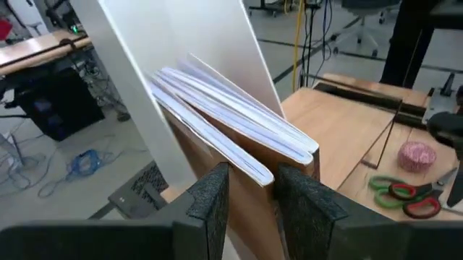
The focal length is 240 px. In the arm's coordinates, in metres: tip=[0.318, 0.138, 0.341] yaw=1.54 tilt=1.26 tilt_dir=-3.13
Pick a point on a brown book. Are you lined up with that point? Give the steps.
Brown book: pixel (239, 156)
Where the gripper would land, going straight down: (255, 173)
Gap right in the image ≈ -0.006 m
Gap up in the image ≈ 0.004 m
Image right, in the arm's axes = (cos(yaw), sin(yaw)) = (cos(1.54), sin(1.54)) = (0.031, 1.000)
Image up, in the arm's axes = (-sin(yaw), cos(yaw)) = (-1.000, 0.031)
Move = gap right * image right + gap up * image up = -0.006 * (0.031, 1.000) + 0.004 * (-1.000, 0.031) = (-0.004, -0.006) m
Target = tip + move = (0.318, 0.138) + (-0.004, -0.006) = (0.314, 0.132) m
Length of the move = sqrt((-0.004)^2 + (-0.006)^2) = 0.007 m
Lined up (within 0.02 m)? 0.007 < 0.02, so yes
